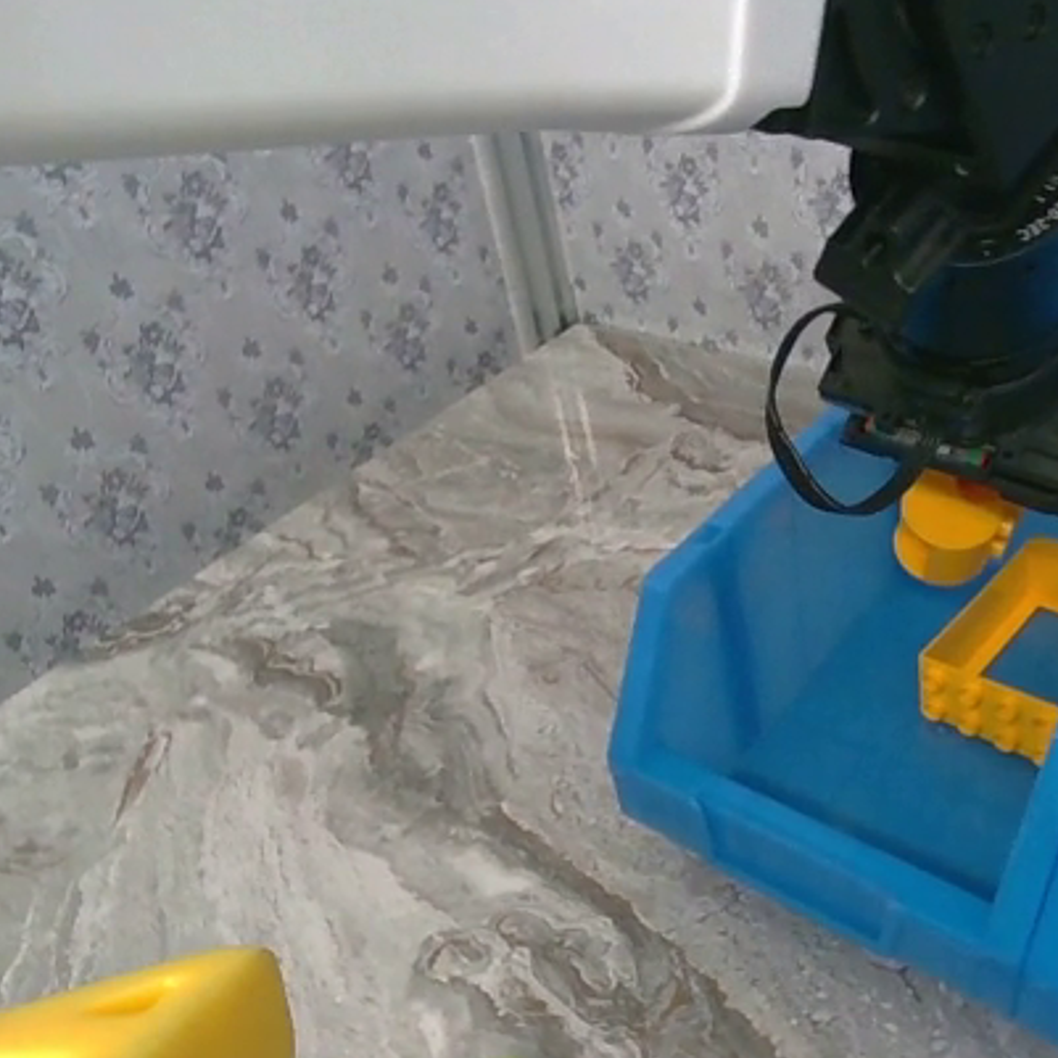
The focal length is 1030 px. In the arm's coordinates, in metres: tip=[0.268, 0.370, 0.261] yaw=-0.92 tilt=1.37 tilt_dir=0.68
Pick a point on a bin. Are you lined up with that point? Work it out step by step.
Bin: pixel (824, 835)
Spot straight below the gripper: below the picture
Gap right in the picture ≈ 0.022 m
Gap up in the picture ≈ 0.161 m
Picture right, in the arm's axes = (cos(yaw), sin(yaw)) = (cos(-0.92), sin(-0.92)) = (0.606, -0.796)
Picture up, in the arm's axes = (-sin(yaw), cos(yaw)) = (0.796, 0.606)
Move = gap right * picture right + gap up * picture up = 0.022 * (0.606, -0.796) + 0.161 * (0.796, 0.606) = (0.141, 0.080) m
Target = tip + move = (0.268, 0.370) + (0.141, 0.080) = (0.409, 0.450) m
Distance to move = sqrt(0.141^2 + 0.080^2) = 0.162 m
Lined up (within 0.02 m)? 0.162 >= 0.02, so no
